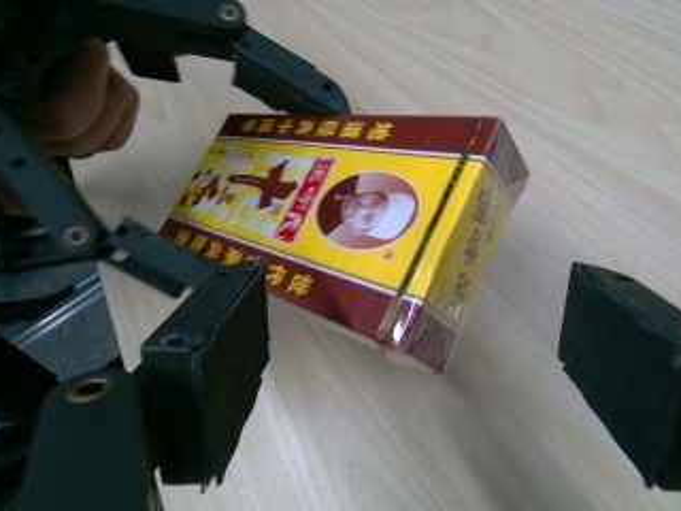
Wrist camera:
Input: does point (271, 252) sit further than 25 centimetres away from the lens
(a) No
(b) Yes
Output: (a) No
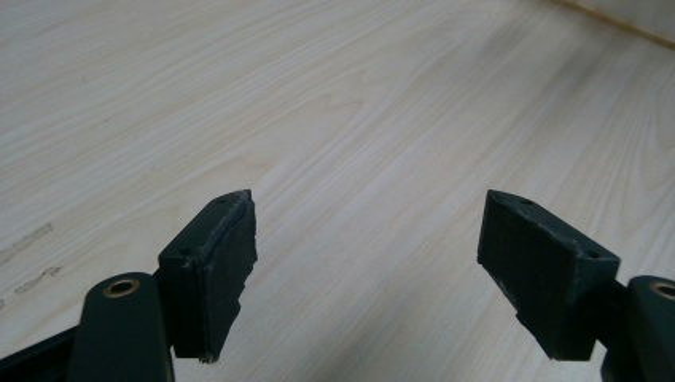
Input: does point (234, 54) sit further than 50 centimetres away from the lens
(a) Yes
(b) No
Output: (b) No
